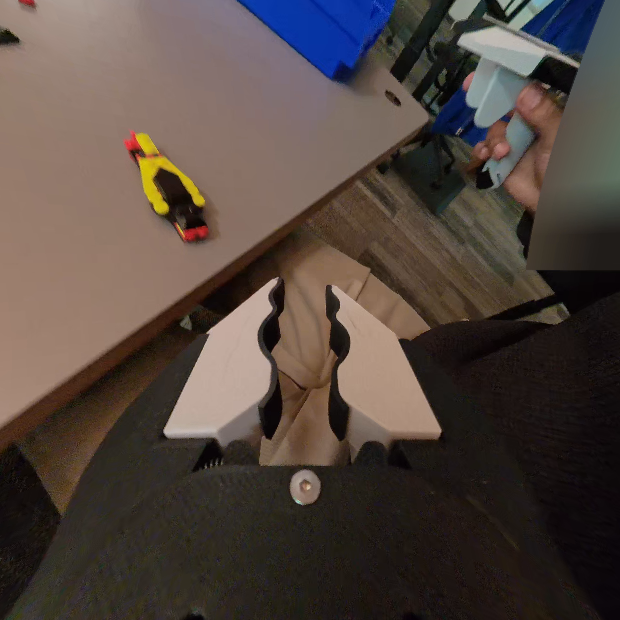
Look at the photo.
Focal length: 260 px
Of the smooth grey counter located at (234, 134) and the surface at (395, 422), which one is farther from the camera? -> The smooth grey counter located at (234, 134).
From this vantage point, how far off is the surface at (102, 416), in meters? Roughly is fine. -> It's 0.17 m away.
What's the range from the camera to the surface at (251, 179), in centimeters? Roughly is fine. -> I'd estimate 22 cm.
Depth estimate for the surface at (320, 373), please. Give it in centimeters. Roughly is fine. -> Its depth is about 25 cm.
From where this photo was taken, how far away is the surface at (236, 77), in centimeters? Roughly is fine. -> 26 cm from the camera.
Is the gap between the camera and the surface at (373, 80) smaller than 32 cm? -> No.
